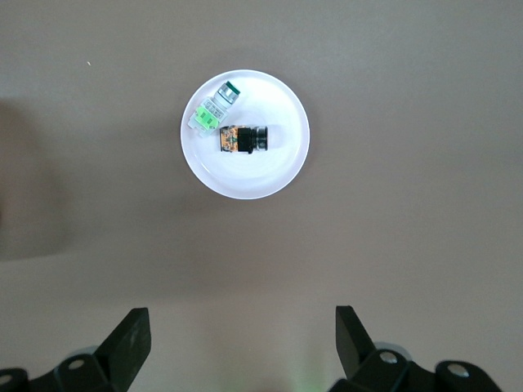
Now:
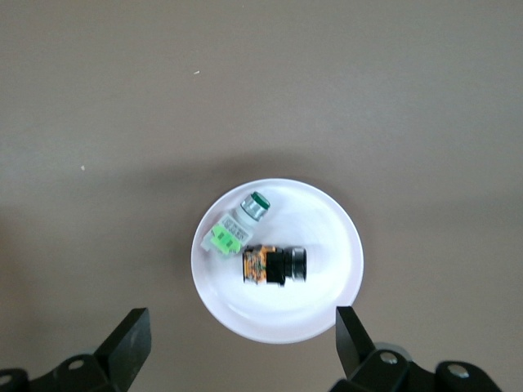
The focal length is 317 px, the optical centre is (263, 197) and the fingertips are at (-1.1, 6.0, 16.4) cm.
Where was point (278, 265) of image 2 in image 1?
[246, 137]
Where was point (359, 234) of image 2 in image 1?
[308, 118]
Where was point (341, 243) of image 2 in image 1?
[295, 124]
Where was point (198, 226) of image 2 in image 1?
[185, 109]
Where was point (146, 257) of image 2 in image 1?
[145, 135]
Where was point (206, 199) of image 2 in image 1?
[191, 87]
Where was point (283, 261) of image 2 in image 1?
[250, 135]
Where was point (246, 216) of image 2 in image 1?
[222, 99]
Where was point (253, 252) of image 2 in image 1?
[228, 128]
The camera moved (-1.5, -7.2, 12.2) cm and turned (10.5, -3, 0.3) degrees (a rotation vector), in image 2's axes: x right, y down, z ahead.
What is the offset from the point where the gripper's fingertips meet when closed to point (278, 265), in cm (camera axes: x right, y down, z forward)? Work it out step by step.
Same point in image 1: (246, 137)
Lens distortion: small
Without the rotation = (246, 137) rotated by (-10.5, 3, -0.3) degrees = (263, 196)
Disparity in y = 196 − 265 = -69 px
Pixels from centre = 196 − 197 = -1 px
Depth = (focal length × move down − pixels from centre × move ahead) / disparity = (317 × (-7.2) − (-1) × 12.2) / (-69) = (-2282.4 − (-12.2)) / (-69) = -2270.2 / (-69) = 32.9 cm
Right of the camera = (x − centre x) × depth / focal length = (278 − 263) × 32.9 / 317 = 1.6 cm
Down from the camera = (y − centre y) × depth / focal length = (265 − 197) × 32.9 / 317 = 7.1 cm
Offset = (right, down, depth) − fingertips = (1.6, 7.1, 32.9) − (-1.1, 6.0, 16.4) = (2.7, 1.1, 16.5) cm
Between the fingers? no
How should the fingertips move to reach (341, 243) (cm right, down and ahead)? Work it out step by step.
Same point in image 1: (295, 124)
Lens distortion: small
Without the rotation = (295, 124) rotated by (-10.5, 3, -0.3) degrees = (311, 183)
Disparity in y = 183 − 243 = -60 px
Pixels from centre = 183 − 197 = -14 px
Depth = (focal length × move down − pixels from centre × move ahead) / disparity = (317 × (-7.2) − (-14) × 12.2) / (-60) = (-2282.4 − (-170.8)) / (-60) = -2111.6 / (-60) = 35.2 cm
Right of the camera ≈ 8.8 cm
Down from the camera ≈ 5.2 cm
Offset = (right, down, depth) − fingertips = (8.8, 5.2, 35.2) − (-1.1, 6.0, 16.4) = (9.9, -0.8, 18.8) cm
Between the fingers? no
